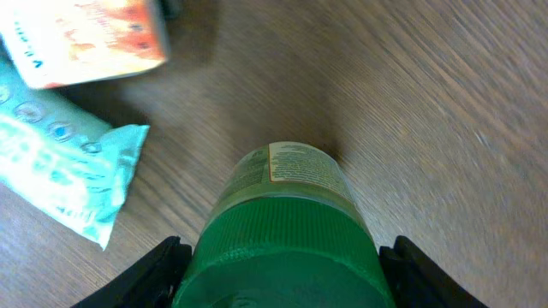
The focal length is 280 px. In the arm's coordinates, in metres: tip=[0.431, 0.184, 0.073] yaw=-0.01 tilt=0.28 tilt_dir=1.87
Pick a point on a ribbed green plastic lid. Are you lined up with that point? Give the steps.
Ribbed green plastic lid: pixel (286, 253)
Going straight down, the gripper lands at: (270, 255)
Offset right in the image ≈ 0.006 m
Offset up in the image ≈ 0.015 m
Image right, in the arm's axes = (cos(yaw), sin(yaw)) = (cos(-0.01), sin(-0.01)) = (1.000, -0.010)
Image up, in the arm's axes = (-sin(yaw), cos(yaw)) = (0.010, 1.000)
Move = offset right * image right + offset up * image up = 0.006 * (1.000, -0.010) + 0.015 * (0.010, 1.000) = (0.006, 0.015) m
Target = tip + move = (0.431, 0.184) + (0.006, 0.015) = (0.437, 0.199) m
Distance to move = sqrt(0.006^2 + 0.015^2) = 0.016 m
Lined up (within 0.02 m)? 0.016 < 0.02, so yes
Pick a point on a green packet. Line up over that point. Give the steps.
Green packet: pixel (69, 157)
Going straight down, the gripper lands at: (270, 255)
Offset right in the image ≈ -0.111 m
Offset up in the image ≈ 0.023 m
Image right, in the arm's axes = (cos(yaw), sin(yaw)) = (cos(-0.01), sin(-0.01)) = (1.000, -0.010)
Image up, in the arm's axes = (-sin(yaw), cos(yaw)) = (0.010, 1.000)
Move = offset right * image right + offset up * image up = -0.111 * (1.000, -0.010) + 0.023 * (0.010, 1.000) = (-0.111, 0.024) m
Target = tip + move = (0.431, 0.184) + (-0.111, 0.024) = (0.320, 0.208) m
Distance to move = sqrt((-0.111)^2 + 0.024^2) = 0.114 m
Lined up already (within 0.02 m)? 0.114 >= 0.02, so no
